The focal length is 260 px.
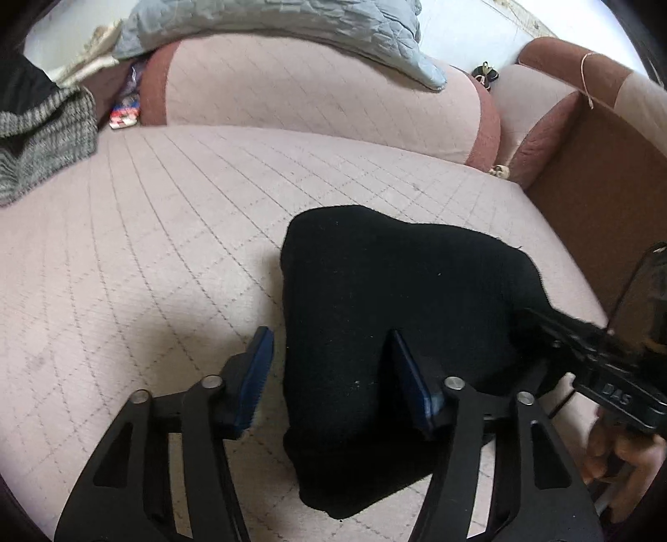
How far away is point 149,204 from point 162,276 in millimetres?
98

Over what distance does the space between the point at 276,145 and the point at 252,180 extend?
4.12 inches

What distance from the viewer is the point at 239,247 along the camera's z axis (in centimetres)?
18.7

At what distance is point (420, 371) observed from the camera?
0.079 metres

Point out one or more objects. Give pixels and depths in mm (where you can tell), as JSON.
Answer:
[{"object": "pink back cushion", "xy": [316, 91], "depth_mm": 351}, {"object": "pink quilted sofa seat", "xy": [146, 259], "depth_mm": 159}, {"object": "brown armrest", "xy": [591, 175]}, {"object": "grey quilted blanket", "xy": [291, 21]}, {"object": "grey knitted garment", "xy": [45, 133]}, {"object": "black pants", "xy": [375, 316], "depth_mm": 116}]

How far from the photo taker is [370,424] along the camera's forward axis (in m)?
0.088

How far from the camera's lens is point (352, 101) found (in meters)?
0.365

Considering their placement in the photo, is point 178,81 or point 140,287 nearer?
point 140,287

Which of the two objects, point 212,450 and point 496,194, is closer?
point 212,450

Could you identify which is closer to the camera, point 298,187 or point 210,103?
point 298,187

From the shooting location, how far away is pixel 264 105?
0.356 m

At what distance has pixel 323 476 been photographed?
0.079 m

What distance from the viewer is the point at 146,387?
107 mm

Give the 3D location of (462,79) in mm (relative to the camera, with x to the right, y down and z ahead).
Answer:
(274, -412, 372)

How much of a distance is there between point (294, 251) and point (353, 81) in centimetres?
38.2

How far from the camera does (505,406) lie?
6.1 centimetres

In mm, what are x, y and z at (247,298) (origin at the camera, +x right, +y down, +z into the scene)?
(-56, 15, 161)

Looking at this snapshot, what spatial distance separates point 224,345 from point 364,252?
0.315 feet
